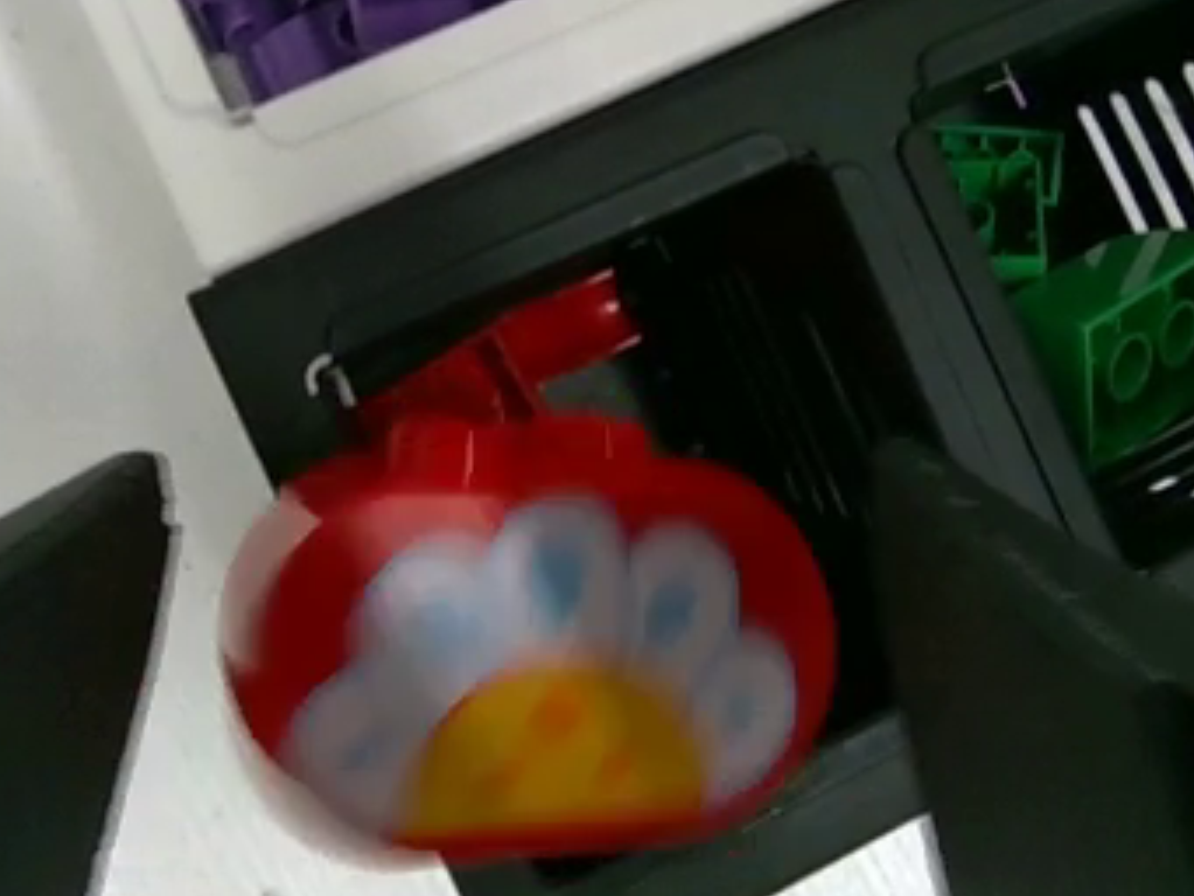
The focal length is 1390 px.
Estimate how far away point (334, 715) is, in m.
0.147
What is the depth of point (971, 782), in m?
0.115
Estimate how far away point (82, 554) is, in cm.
12.4
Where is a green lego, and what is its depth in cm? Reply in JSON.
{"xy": [1132, 327], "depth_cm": 25.7}
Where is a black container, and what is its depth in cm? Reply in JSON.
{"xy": [828, 253], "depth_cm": 20.4}
